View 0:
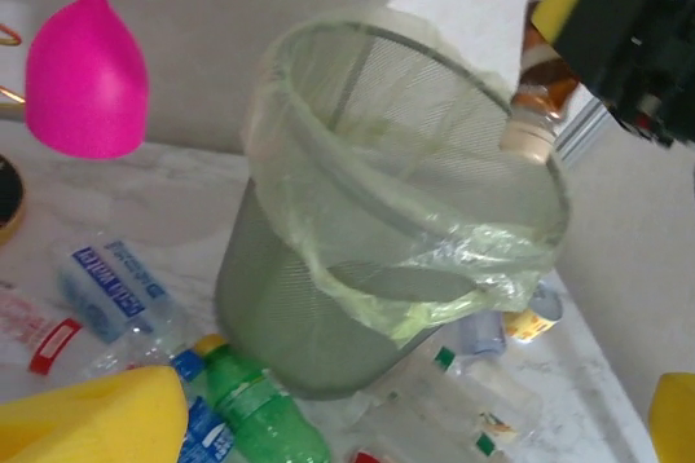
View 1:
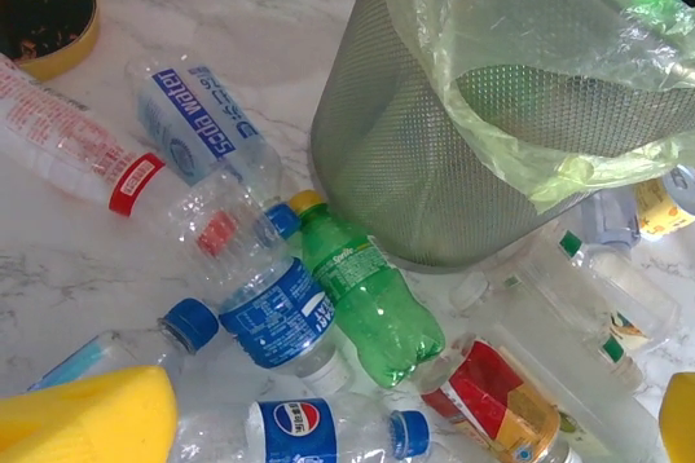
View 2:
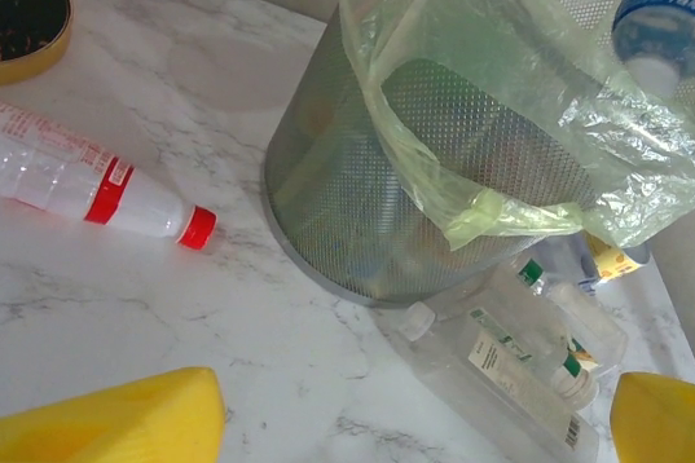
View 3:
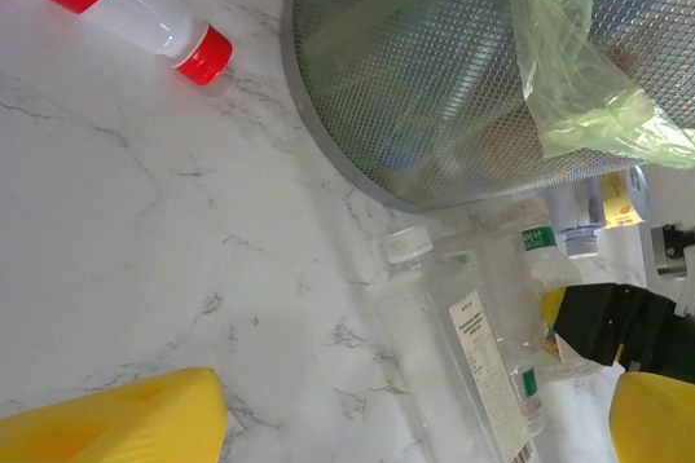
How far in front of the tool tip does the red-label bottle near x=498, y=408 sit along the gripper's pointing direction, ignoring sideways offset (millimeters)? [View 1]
184 mm

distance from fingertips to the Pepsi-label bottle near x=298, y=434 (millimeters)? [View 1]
219 mm

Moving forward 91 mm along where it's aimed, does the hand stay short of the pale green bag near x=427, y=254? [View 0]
yes

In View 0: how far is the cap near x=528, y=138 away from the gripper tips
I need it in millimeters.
244 mm

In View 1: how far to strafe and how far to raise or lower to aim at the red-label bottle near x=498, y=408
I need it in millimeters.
right by 57 mm, down by 209 mm

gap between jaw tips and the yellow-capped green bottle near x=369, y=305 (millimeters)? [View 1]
260 mm

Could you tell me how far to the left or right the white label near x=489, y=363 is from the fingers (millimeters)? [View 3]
right by 47 mm

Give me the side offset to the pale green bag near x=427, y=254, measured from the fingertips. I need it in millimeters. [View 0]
right by 5 mm

